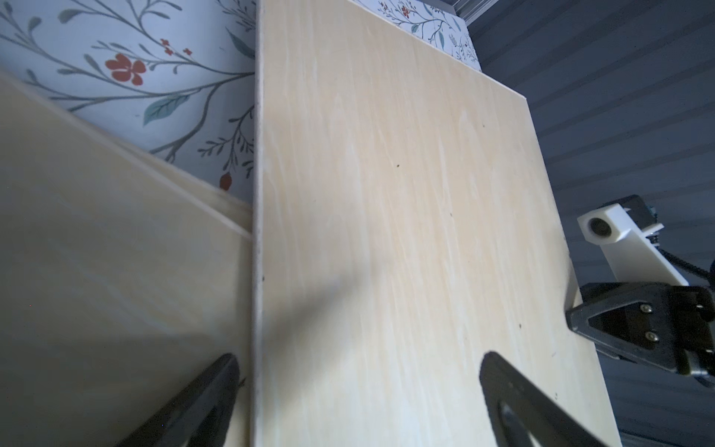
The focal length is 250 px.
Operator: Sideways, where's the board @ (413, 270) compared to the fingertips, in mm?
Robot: Right by 35 millimeters
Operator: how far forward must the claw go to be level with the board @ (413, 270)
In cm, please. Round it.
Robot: About 6 centimeters
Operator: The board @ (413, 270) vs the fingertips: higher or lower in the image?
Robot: Higher
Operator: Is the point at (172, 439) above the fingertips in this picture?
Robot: No
